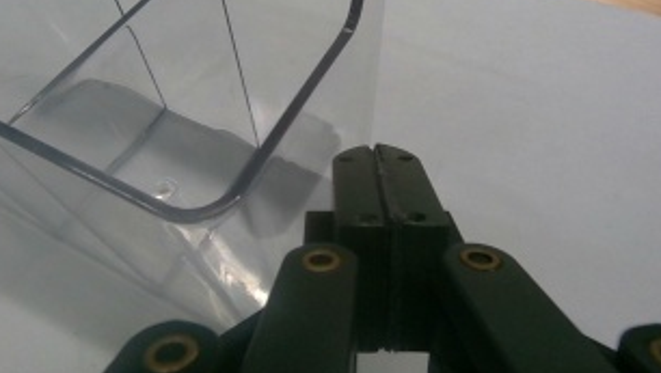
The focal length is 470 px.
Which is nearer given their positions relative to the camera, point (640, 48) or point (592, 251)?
point (592, 251)

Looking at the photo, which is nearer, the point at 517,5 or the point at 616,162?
the point at 616,162

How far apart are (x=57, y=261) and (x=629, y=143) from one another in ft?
0.643

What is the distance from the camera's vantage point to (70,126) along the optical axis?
0.180 meters

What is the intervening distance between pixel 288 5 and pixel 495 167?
0.394 ft

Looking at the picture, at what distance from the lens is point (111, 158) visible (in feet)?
0.562

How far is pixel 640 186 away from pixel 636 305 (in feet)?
0.138

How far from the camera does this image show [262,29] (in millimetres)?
206

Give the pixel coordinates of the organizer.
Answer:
[197,117]

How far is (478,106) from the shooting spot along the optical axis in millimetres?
174

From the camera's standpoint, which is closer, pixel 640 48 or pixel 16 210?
pixel 16 210

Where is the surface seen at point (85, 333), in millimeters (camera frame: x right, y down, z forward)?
(-70, 42, 137)

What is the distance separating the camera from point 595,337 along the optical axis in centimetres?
13.3

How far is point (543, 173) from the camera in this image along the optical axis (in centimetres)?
15.9

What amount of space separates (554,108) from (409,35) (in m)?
0.065

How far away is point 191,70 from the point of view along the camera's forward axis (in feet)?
0.637

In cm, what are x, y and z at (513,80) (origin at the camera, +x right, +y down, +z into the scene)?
(7.1, -4.1, 18.0)

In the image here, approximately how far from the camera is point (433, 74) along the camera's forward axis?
184mm
